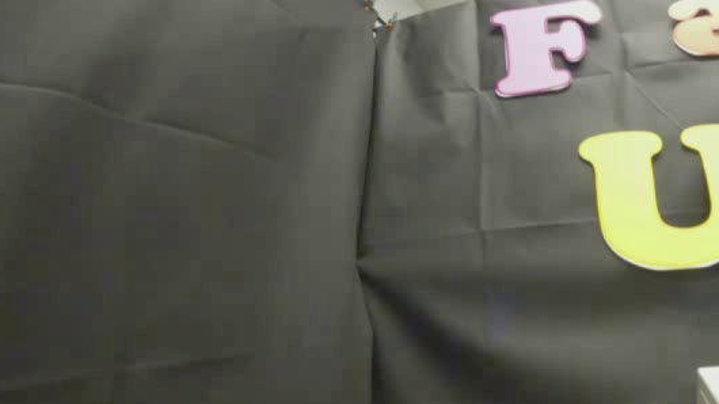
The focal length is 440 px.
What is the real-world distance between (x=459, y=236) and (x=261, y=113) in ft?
1.69

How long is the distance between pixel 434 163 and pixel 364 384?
588 mm

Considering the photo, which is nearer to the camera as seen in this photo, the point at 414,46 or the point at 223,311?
the point at 223,311

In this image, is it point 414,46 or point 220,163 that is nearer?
point 220,163

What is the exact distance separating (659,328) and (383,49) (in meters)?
1.16

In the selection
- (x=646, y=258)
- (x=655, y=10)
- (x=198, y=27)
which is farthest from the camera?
(x=655, y=10)

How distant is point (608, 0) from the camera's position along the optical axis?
0.98 m

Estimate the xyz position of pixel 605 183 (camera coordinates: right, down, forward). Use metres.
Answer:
(0.482, -0.059, 0.769)

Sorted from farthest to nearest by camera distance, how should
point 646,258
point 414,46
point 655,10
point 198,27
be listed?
point 414,46, point 655,10, point 198,27, point 646,258

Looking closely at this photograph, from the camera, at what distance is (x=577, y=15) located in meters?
1.01

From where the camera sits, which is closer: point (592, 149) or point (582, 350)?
point (582, 350)

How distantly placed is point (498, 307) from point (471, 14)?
1.00 m

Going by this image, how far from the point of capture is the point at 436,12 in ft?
4.23

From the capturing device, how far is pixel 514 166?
90.3 cm

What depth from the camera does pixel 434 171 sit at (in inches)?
39.32

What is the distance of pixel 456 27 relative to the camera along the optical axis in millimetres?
1204

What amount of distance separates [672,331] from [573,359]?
202 millimetres

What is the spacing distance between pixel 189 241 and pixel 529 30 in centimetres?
101.9

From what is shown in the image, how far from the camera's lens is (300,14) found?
1038 mm

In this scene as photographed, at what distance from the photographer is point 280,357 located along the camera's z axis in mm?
734

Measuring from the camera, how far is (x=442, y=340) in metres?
0.83

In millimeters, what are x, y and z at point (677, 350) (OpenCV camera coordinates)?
(559, 289, 575)

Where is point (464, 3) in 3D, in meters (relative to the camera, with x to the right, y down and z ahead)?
(0.269, -0.743, 1.251)
